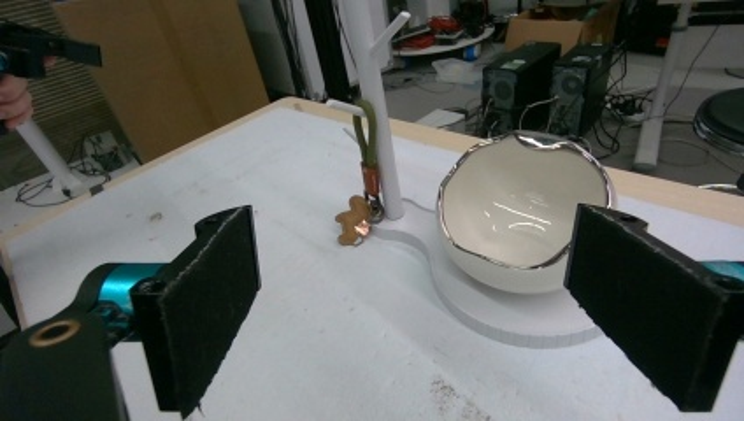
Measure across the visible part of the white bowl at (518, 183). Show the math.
Physical size: about 12.8 cm
Edge pixels: (475, 278), (559, 139)
Size in pixels = sqrt((559 - 475)^2 + (278 - 139)^2) = 162 px
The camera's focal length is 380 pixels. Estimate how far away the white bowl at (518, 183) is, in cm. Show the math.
Distance = focal length * physical size / size in pixels = 380 * 12.8 / 162 = 30.0 cm
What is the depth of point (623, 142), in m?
1.610
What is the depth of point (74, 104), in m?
2.221
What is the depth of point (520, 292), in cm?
28.2
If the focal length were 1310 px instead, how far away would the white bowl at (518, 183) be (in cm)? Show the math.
Distance = focal length * physical size / size in pixels = 1310 * 12.8 / 162 = 103.5 cm
